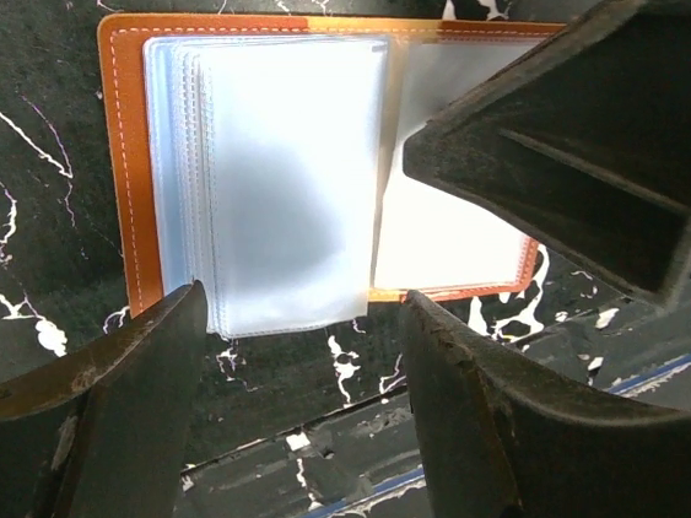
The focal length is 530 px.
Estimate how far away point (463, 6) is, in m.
0.168
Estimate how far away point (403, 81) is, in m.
0.171
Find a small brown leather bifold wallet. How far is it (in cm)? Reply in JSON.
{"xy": [268, 106], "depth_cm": 15.3}
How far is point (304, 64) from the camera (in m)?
0.151
